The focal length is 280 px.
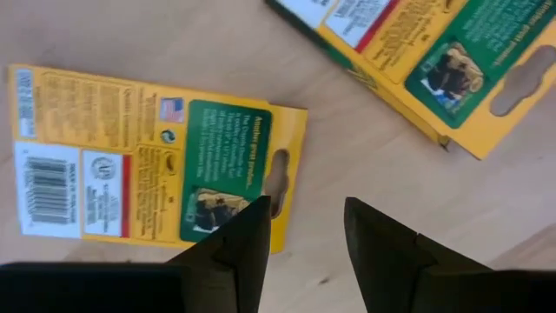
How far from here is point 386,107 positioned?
0.413 feet

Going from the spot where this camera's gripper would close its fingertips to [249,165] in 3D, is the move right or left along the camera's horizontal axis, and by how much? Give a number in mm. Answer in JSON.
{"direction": "left", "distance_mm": 23}

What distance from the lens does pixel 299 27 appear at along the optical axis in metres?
0.11

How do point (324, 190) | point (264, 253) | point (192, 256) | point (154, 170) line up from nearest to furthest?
point (192, 256) < point (264, 253) < point (154, 170) < point (324, 190)

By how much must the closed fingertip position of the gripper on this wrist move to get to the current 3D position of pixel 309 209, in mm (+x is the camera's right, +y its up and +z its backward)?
(4, -5, -26)

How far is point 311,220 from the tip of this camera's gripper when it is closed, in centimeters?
3.0

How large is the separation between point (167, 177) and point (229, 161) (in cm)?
2.6

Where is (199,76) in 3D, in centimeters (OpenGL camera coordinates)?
(-3.4, 3.4, -11.6)

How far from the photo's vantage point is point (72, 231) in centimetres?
11.7

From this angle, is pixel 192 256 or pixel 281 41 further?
pixel 281 41

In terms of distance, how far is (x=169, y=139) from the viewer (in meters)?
0.11

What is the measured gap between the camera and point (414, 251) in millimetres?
64

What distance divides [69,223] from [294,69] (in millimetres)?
114

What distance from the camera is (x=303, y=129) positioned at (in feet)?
0.39

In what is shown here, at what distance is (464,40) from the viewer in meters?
0.11

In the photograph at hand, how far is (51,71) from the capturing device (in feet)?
0.33

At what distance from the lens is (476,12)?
10.7 cm

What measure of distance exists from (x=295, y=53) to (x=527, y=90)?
0.322 feet

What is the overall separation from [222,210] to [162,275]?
0.09 meters

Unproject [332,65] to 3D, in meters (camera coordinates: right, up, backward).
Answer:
(0.022, 0.040, -0.119)

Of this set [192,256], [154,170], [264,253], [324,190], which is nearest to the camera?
[192,256]

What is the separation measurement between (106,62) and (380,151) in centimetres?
12.3

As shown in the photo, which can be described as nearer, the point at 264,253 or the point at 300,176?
the point at 264,253

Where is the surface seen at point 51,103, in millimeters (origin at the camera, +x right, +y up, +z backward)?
(-84, 21, -103)

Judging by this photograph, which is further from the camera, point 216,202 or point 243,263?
point 216,202

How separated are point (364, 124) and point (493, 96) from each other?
0.05m

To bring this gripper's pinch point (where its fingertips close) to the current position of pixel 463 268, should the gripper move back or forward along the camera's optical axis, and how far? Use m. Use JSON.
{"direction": "back", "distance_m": 0.053}
